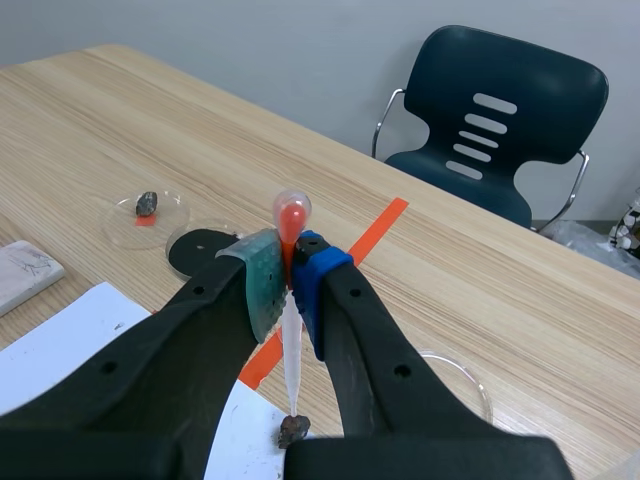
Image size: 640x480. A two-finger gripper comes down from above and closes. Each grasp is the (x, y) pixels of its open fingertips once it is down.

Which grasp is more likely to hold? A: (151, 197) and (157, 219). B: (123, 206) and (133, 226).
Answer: A

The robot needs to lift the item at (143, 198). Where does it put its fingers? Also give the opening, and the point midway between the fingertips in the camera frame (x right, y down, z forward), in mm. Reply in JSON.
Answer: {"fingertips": [[127, 225], [170, 195]], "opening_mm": 65, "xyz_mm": [-202, -32, 446]}

